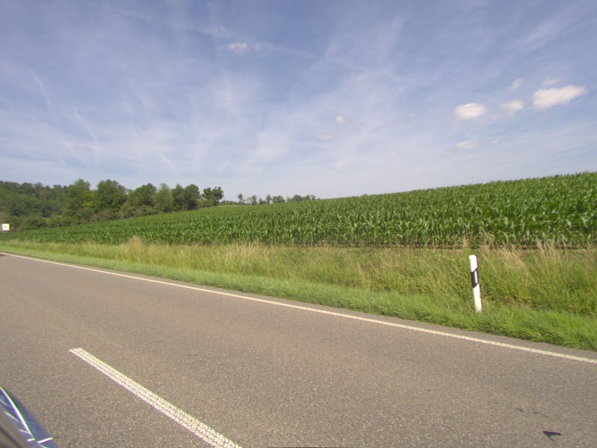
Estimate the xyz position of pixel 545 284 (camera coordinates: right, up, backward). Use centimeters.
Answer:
(464, -110, -684)

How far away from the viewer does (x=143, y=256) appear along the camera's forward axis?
18.0 metres

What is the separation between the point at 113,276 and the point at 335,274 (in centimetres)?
785

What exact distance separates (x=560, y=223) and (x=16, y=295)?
43.5ft

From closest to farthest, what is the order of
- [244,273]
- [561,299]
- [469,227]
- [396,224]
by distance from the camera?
[561,299] < [469,227] < [244,273] < [396,224]

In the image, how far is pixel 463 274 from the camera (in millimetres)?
7801

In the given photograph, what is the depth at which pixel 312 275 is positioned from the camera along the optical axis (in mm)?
9820

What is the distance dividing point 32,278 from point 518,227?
14858mm

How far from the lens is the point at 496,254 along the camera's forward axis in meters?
9.04

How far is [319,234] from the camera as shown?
1488 centimetres

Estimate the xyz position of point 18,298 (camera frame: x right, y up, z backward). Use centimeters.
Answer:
(-624, -162, -850)

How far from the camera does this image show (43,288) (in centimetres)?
1015

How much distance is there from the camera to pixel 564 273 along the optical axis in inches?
273

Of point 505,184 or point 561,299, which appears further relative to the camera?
point 505,184

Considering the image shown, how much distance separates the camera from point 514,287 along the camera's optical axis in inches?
277

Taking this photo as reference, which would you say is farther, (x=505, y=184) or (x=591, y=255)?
(x=505, y=184)

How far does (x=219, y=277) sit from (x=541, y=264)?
7635 mm

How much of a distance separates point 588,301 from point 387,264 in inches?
169

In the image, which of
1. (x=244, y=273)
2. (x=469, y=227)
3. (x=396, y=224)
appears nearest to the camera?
(x=469, y=227)

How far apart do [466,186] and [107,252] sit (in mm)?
25339

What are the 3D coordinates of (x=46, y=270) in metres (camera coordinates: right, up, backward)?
(-10.10, -1.80, -15.25)

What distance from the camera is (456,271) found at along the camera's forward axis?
26.7ft

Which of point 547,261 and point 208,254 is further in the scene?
point 208,254
